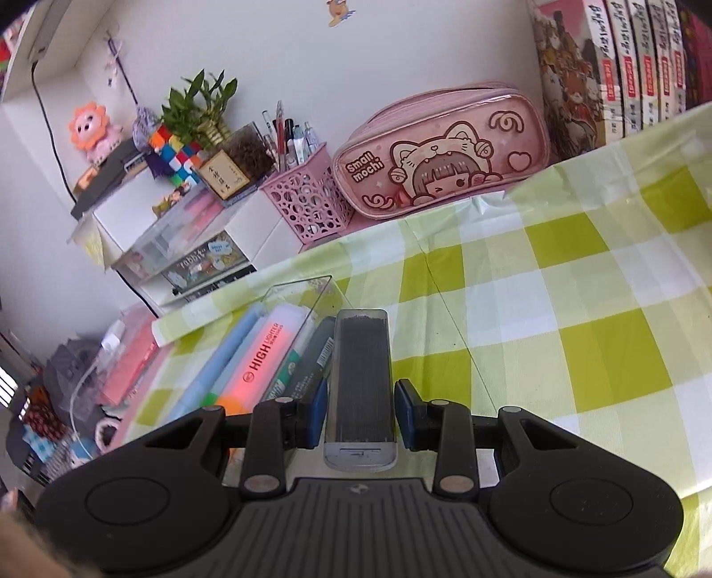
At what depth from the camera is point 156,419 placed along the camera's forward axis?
31.7 cm

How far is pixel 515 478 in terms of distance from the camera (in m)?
0.055

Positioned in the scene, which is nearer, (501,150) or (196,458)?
(196,458)

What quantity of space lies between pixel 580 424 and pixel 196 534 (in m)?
0.158

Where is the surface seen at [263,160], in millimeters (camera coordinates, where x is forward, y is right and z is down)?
(394, -125, -196)

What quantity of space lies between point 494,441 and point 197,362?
0.361 meters

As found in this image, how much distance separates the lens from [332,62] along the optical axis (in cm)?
31.0

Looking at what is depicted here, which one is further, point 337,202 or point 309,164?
point 337,202

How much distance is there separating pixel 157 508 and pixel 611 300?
22.3 centimetres

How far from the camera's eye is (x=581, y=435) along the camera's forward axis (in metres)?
0.121

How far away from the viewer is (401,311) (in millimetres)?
249

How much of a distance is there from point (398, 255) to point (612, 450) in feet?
0.785

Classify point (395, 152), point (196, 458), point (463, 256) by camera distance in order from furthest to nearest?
point (395, 152) > point (463, 256) > point (196, 458)

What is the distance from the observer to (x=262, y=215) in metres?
0.375

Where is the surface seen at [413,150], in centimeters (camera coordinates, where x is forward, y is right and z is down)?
(29.0, 5.2, -15.2)

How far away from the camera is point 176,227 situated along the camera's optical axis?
0.349m

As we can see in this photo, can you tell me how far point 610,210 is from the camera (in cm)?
19.9

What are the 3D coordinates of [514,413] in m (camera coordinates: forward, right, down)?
(0.083, 0.044, 0.029)

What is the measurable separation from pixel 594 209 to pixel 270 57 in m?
0.390

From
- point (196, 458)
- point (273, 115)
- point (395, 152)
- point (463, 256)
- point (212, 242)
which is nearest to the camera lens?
point (196, 458)

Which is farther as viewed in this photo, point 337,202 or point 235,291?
point 337,202

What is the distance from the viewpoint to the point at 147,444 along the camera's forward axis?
62 mm

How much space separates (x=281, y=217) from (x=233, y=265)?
9.7cm
